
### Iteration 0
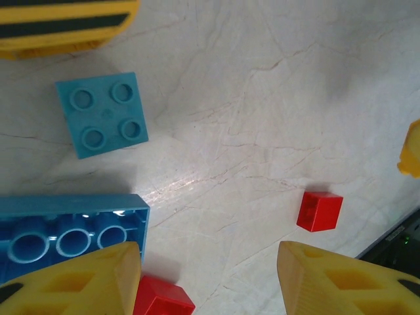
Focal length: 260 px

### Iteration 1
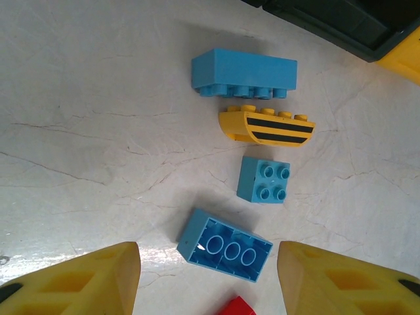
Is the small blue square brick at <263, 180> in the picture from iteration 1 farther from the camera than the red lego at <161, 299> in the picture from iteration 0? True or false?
True
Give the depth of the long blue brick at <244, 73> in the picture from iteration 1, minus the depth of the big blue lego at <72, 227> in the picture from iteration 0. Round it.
2 inches
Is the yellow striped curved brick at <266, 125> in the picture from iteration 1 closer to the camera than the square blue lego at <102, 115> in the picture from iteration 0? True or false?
False
